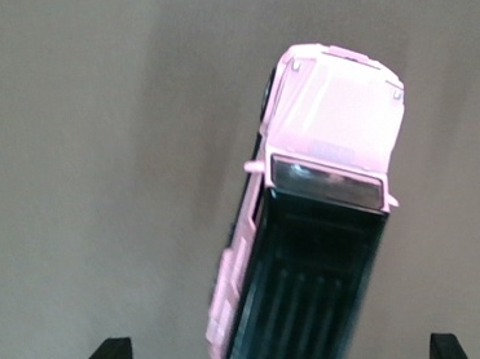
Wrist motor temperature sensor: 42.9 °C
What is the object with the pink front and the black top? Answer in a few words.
A toy jeep
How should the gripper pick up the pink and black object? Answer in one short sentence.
Close gently across its two long sides, avoiding the small parts that stick out.
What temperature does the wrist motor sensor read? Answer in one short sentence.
The wrist motor sensor reads 42.9 °C.
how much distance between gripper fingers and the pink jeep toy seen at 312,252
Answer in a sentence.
The pink jeep toy seen at 312,252 is 0.032 m away.
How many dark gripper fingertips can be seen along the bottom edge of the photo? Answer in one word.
Two
